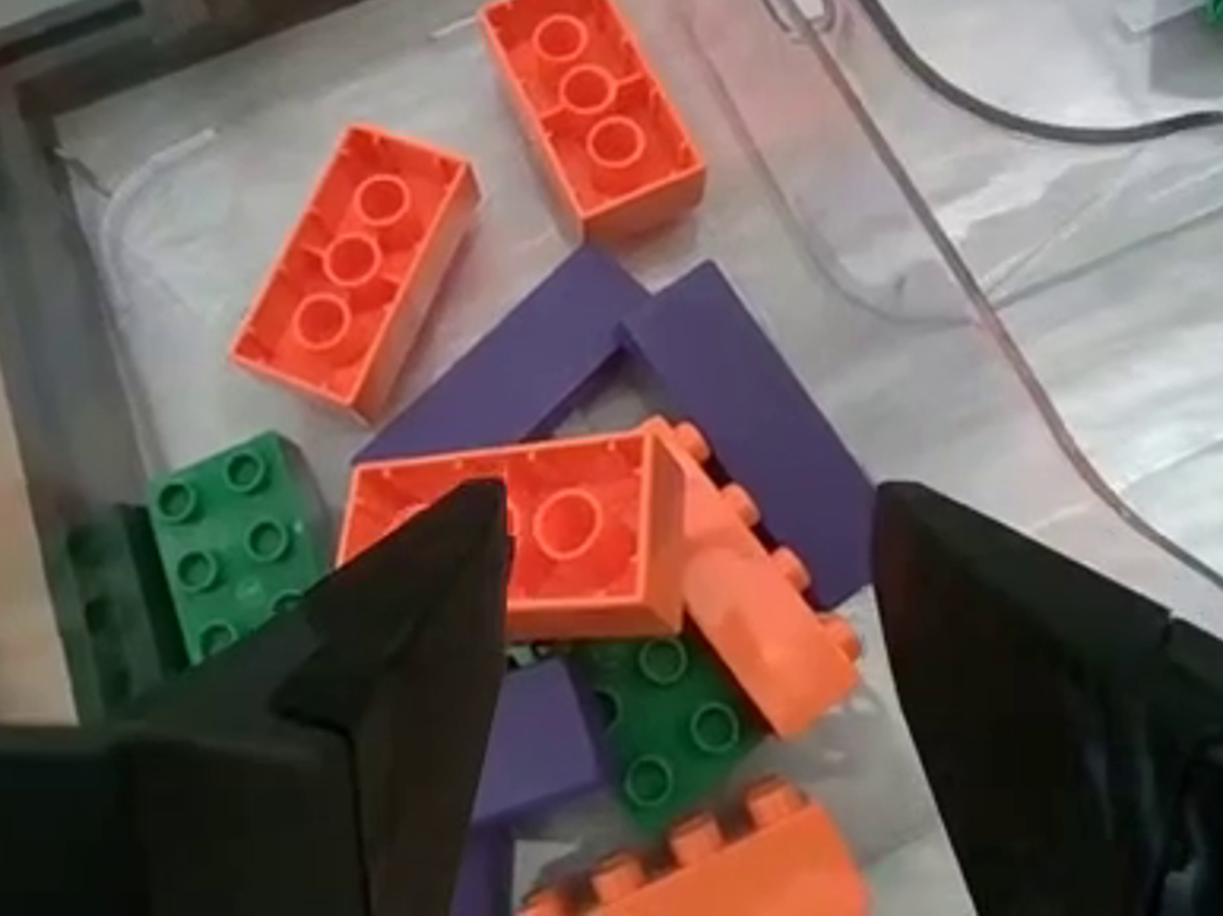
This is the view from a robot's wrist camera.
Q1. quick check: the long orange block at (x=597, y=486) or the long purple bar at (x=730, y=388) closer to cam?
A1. The long orange block.

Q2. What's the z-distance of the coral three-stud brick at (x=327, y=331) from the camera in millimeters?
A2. 238 mm.

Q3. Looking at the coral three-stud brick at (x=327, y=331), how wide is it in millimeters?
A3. 36 mm.

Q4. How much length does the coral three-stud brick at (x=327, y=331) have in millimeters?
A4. 63 mm.

